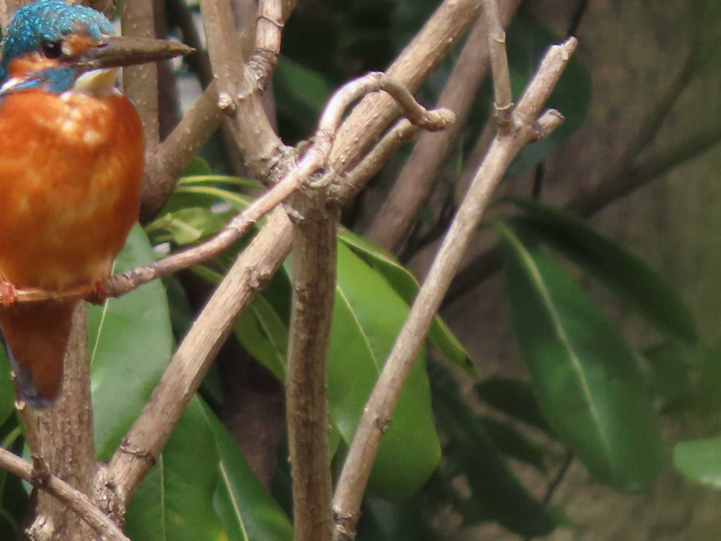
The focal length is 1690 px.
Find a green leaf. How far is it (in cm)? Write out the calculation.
Position in the image: (581, 371)
Endpoints: (502, 224), (645, 489)
Size in pixels = √((645 - 502)² + (489 - 224)²) = 301 px
Actual size ≈ 10.3 cm
Distance from the camera = focal length × actual size / size in pixels = 1690 × 10.3 / 301 = 57.8 cm
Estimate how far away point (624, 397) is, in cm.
57.0
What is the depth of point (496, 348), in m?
0.778
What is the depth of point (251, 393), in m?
0.586
